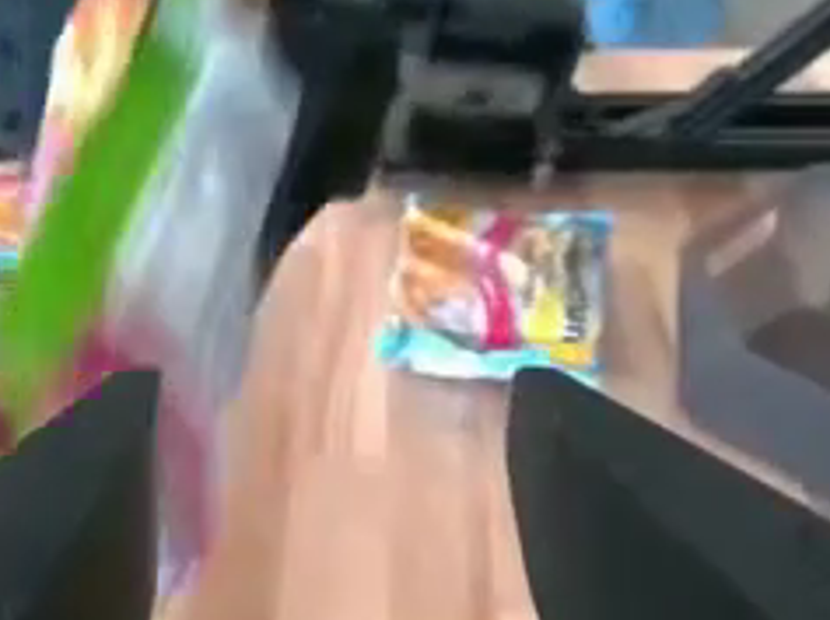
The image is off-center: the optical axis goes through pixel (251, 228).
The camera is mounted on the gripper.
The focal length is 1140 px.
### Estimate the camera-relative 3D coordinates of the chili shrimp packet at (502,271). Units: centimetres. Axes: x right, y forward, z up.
12.9, 57.9, -2.3

